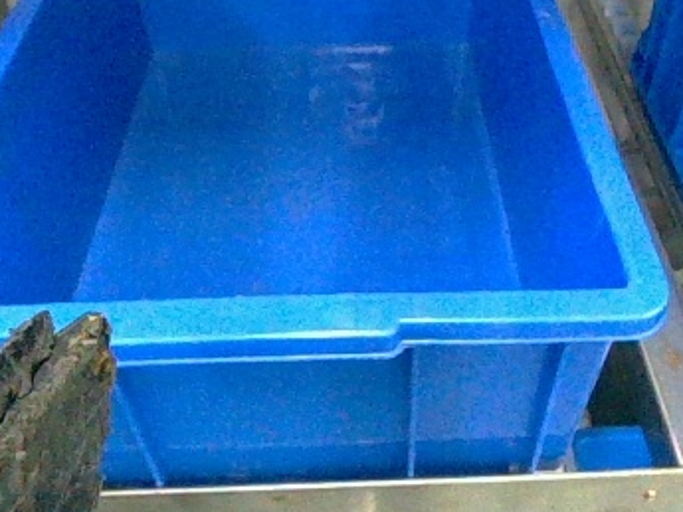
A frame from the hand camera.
Q: how far are the fingertips from the empty box near (244,327)? Tell me briefly. Looks like 22.4 cm.
